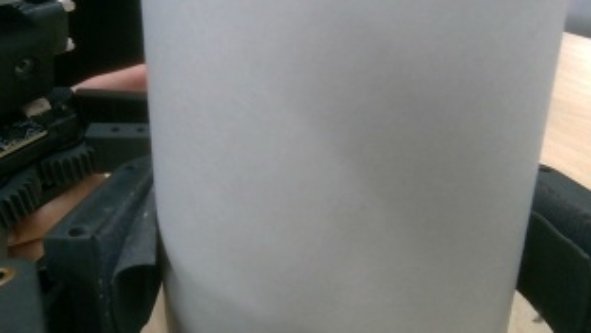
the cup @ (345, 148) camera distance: 5.1 centimetres
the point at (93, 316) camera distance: 6.6 centimetres
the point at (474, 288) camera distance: 6.3 centimetres
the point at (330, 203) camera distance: 5.4 centimetres
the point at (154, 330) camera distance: 23.5 centimetres
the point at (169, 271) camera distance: 7.2 centimetres
